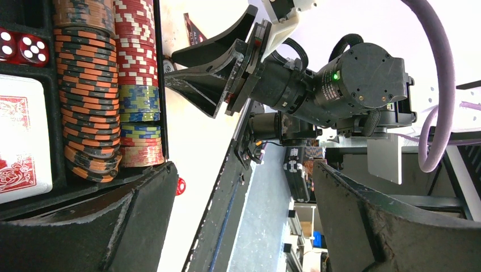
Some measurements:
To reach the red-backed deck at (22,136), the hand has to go left.
